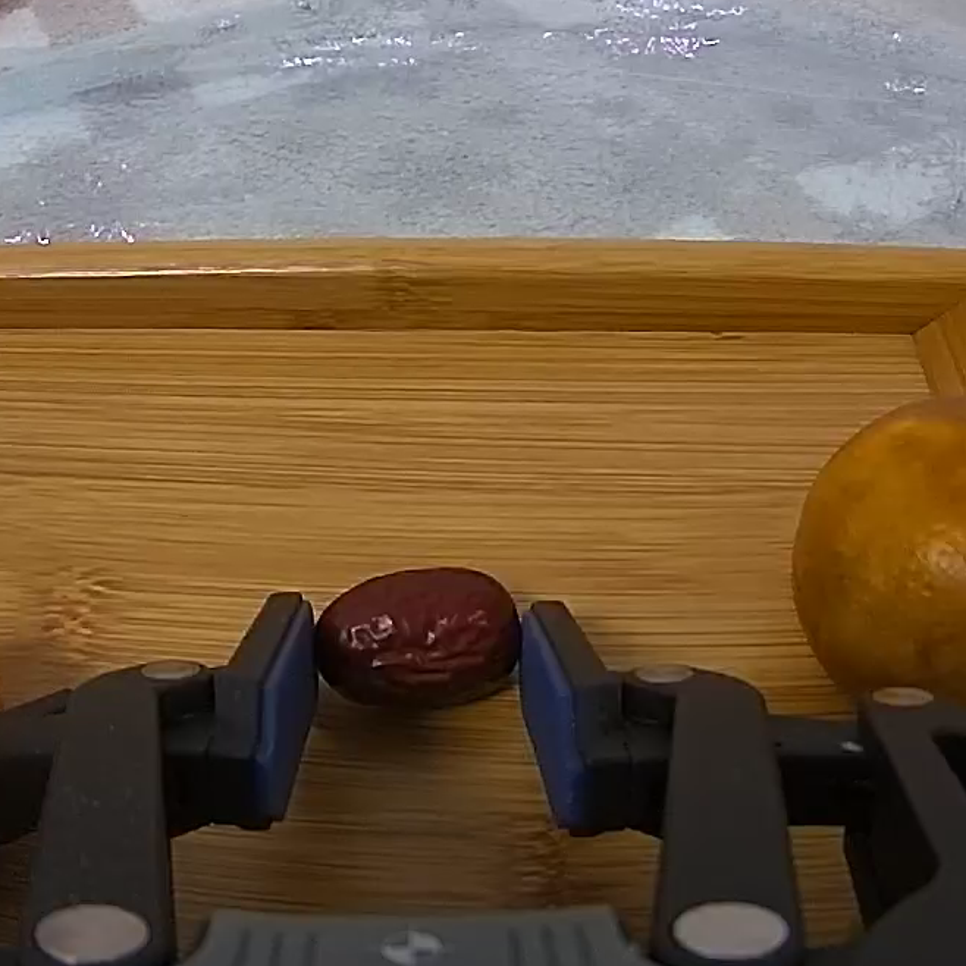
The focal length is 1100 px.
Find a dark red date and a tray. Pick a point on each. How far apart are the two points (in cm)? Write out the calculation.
Dark red date: pixel (425, 636), depth: about 14.0 cm
Tray: pixel (99, 449), depth: about 21.7 cm
Offset across the image: about 6.8 cm
Depth offset = 21.7 - 14.0 = 7.7 cm
Straight-line distance = sqrt(offset across the image^2 + depth offset^2) = sqrt(6.8^2 + 7.7^2) = 10.3 cm
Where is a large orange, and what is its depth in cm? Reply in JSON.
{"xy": [954, 536], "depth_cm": 13.8}
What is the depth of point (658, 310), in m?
0.23
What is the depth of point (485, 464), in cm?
20.7
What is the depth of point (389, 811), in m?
0.16
